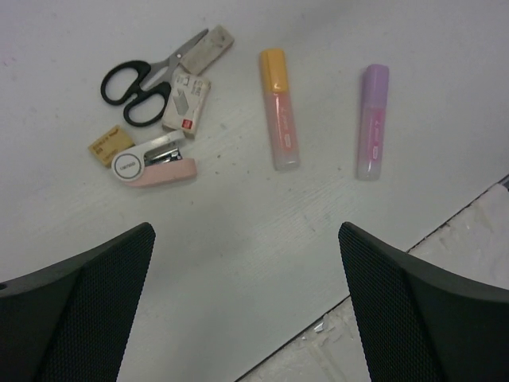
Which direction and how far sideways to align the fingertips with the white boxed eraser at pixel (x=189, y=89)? The off-center distance of the white boxed eraser at pixel (x=189, y=89) from the gripper centerline is 53 mm left.
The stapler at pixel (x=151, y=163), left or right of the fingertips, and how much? Taken left-right from the claw, the stapler at pixel (x=151, y=163) is located 82 mm left.
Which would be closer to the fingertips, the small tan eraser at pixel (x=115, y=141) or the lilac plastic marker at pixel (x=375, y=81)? Of the small tan eraser at pixel (x=115, y=141) and the lilac plastic marker at pixel (x=375, y=81), the manipulator's fingertips sit nearer to the small tan eraser.
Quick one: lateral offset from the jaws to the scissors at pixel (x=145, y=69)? Seen from the wrist camera, the scissors at pixel (x=145, y=69) is offset from the fingertips by 94 mm left.
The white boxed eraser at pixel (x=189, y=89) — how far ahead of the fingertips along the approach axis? Projected onto the approach axis, the distance from the fingertips to the white boxed eraser at pixel (x=189, y=89) comes to 172 mm.
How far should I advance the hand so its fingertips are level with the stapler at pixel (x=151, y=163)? In the gripper's forward direction, the gap from the tips to the stapler at pixel (x=151, y=163) measures 112 mm.
